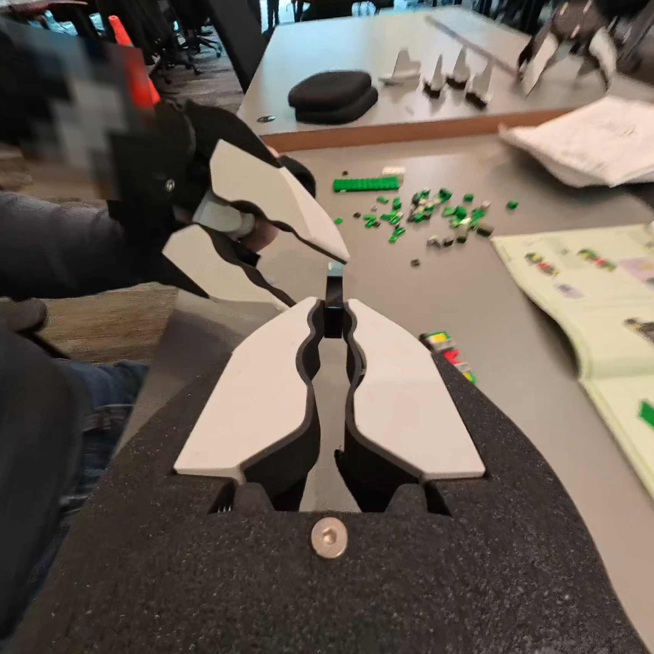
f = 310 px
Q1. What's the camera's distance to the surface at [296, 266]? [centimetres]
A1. Somewhere near 36 centimetres.

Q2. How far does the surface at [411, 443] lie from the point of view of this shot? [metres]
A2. The surface at [411, 443] sits about 0.07 metres away.

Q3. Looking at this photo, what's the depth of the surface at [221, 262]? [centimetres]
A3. Roughly 16 centimetres.

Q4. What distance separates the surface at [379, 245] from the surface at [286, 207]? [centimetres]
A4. About 24 centimetres apart.

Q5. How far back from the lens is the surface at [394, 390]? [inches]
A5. It's 3 inches away.

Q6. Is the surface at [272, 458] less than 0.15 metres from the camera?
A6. Yep.

